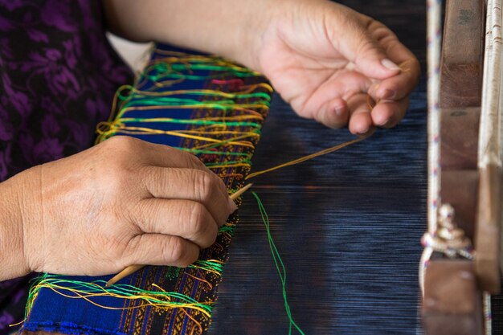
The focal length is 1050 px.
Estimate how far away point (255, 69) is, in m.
0.986
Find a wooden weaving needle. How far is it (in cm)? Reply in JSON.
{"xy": [137, 267], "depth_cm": 80.3}
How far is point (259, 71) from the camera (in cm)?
98.3
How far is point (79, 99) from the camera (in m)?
0.967
